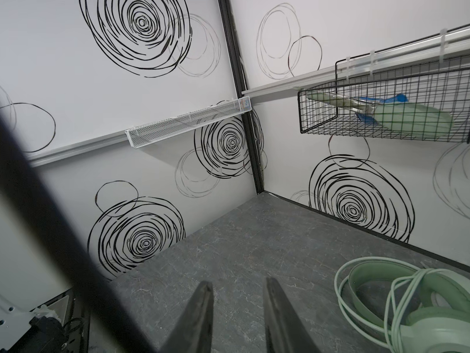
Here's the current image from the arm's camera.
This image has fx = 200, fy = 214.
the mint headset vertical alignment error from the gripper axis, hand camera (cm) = down by 18.5
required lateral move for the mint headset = right
